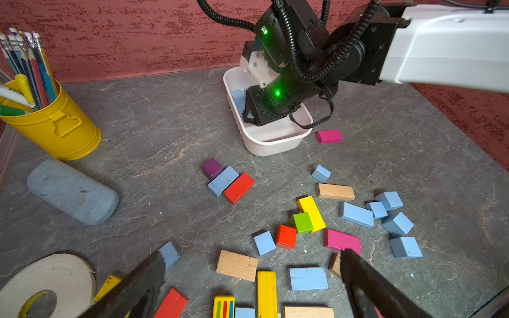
Question: Which way is the white tub at 276,131, left or right of the gripper jaws?
Answer: right

Question: What is the Euclidean distance from the gripper fingertips to the purple cube at 213,168? Answer in centimeters.
Answer: 27.1 cm

Question: For this image, determine the depth of the white tub at 276,131. Answer in centimeters.
Answer: 45.5 cm

